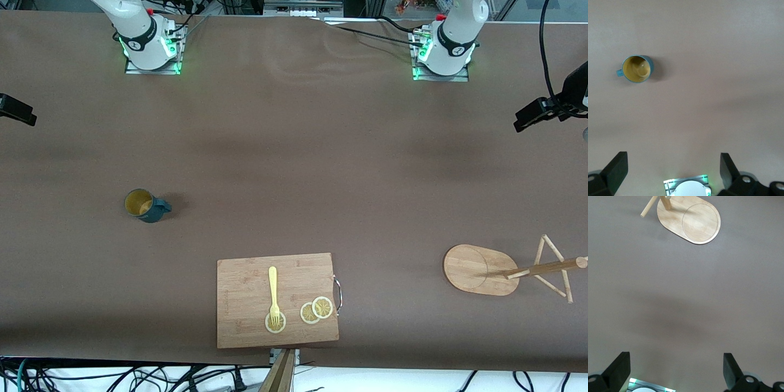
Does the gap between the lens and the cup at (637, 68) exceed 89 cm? no
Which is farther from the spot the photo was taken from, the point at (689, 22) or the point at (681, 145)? the point at (681, 145)
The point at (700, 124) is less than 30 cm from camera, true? no
